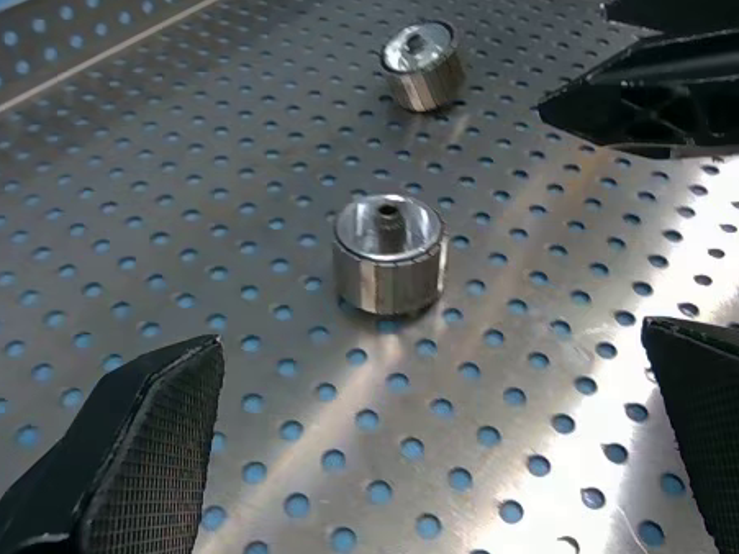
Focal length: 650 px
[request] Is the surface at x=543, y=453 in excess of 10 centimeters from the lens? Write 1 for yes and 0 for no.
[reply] 1
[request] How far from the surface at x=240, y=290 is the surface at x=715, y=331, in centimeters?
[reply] approx 18.2 centimeters
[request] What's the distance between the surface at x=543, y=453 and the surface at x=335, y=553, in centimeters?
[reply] Roughly 6.9 centimeters.
